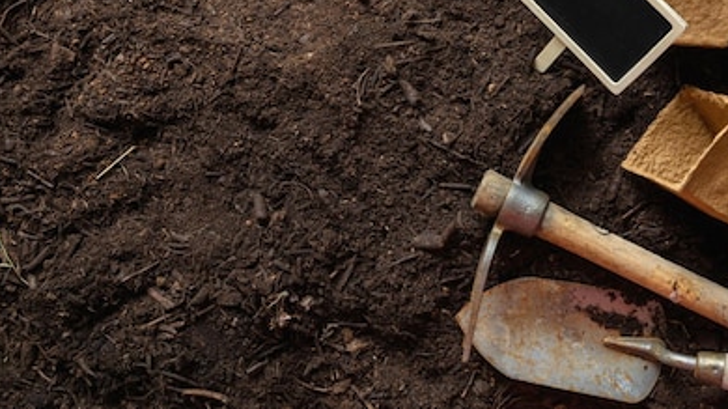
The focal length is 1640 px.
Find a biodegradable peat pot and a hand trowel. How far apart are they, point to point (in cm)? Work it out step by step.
Biodegradable peat pot: at (706, 155), depth ≈ 99.9 cm
Hand trowel: at (564, 337), depth ≈ 104.6 cm
Gap in the image plane ≈ 14.5 cm
Depth gap = 104.6 - 99.9 = 4.7 cm
Total distance = sqrt(gap in the image plane^2 + depth gap^2) = sqrt(14.5^2 + 4.7^2) = 15.2 cm
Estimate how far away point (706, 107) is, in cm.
104.3
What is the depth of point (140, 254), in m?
1.05
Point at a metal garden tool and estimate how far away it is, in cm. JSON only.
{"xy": [603, 253], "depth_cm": 102.0}
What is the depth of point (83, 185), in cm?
105.7
